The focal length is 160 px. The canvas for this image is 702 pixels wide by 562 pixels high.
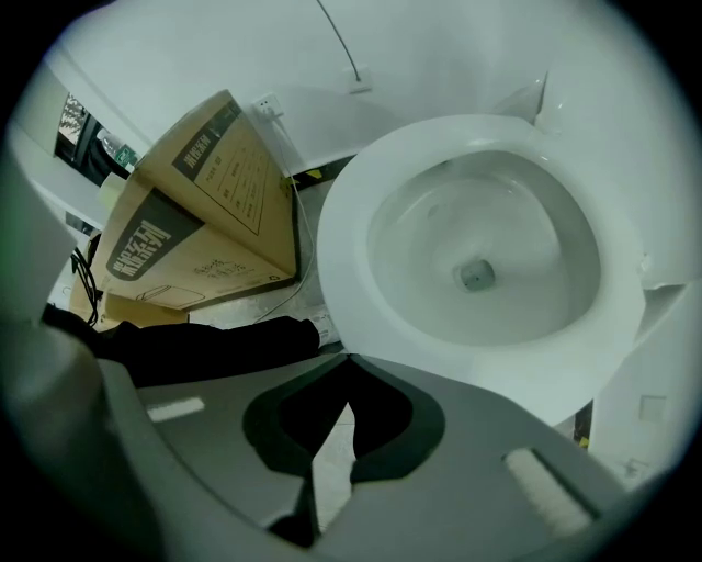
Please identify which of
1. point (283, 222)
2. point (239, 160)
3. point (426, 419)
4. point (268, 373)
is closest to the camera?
point (426, 419)

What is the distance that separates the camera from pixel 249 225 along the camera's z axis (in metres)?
0.358

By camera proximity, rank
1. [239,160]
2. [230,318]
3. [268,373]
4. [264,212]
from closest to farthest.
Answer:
[268,373] < [239,160] < [264,212] < [230,318]

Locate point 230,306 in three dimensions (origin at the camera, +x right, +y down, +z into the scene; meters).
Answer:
(-0.561, 0.132, 0.666)

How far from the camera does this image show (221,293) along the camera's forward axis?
59.9 cm

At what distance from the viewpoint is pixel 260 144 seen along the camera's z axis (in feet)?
1.454

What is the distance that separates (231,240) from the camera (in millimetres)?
314

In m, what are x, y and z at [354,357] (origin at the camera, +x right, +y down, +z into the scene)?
(0.002, 0.051, 0.101)

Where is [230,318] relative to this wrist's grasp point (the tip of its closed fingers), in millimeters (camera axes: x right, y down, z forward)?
(-548, 133, 547)

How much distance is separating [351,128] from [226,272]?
0.716m

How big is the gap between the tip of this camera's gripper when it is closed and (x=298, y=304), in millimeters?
550

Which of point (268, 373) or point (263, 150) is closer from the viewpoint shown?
point (268, 373)

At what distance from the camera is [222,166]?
0.265 metres

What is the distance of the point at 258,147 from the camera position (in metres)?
0.427

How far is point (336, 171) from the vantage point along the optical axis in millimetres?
715

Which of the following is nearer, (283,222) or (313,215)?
(283,222)

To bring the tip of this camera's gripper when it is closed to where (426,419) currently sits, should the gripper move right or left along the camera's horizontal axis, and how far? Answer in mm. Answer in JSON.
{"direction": "right", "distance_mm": 32}

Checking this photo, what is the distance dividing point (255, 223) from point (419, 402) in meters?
0.469

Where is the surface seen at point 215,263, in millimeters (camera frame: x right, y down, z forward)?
(-372, -40, 378)

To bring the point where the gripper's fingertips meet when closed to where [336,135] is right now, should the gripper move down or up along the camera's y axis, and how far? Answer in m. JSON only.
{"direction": "up", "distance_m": 0.648}

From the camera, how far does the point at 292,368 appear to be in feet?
0.273

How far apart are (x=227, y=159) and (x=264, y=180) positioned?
183mm

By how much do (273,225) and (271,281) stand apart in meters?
0.207

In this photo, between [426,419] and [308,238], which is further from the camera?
[308,238]

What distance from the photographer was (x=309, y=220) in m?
0.712

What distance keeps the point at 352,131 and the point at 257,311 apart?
0.854 meters

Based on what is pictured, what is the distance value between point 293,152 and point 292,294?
2.004 ft
